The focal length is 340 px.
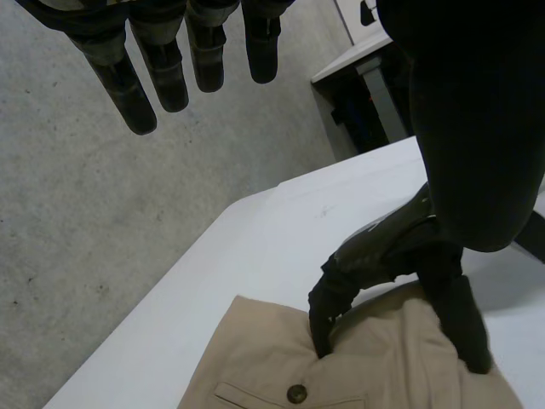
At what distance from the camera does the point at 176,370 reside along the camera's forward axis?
41.5 cm

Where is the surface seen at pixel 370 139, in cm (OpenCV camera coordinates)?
(55.7, -39.3, 192.6)

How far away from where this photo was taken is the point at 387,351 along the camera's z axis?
26.7cm

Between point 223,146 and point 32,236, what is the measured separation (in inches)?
22.79

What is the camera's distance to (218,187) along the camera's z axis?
0.967 metres

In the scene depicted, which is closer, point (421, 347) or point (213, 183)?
point (421, 347)

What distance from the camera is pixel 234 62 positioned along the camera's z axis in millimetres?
1184

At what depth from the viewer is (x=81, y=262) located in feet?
2.026

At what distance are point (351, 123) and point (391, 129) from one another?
0.253m

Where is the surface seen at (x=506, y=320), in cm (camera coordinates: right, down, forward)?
(18.2, 8.9, 26.0)

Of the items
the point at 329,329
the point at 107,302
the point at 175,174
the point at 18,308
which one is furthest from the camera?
the point at 175,174

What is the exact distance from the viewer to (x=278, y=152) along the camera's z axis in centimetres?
128.2

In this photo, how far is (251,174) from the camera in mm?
1107

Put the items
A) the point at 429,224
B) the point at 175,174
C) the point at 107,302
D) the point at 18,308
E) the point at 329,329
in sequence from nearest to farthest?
the point at 429,224 < the point at 329,329 < the point at 18,308 < the point at 107,302 < the point at 175,174

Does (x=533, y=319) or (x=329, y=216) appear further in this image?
(x=329, y=216)

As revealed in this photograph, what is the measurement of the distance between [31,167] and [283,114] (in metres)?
0.979

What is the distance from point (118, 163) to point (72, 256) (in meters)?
0.224

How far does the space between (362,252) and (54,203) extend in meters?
0.582

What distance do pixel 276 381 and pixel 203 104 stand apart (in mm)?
865

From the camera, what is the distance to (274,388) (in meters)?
0.293

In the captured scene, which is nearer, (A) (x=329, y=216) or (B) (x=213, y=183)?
(A) (x=329, y=216)

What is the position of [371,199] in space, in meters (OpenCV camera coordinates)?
(0.160, -0.012, 0.544)

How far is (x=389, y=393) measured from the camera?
0.240 metres
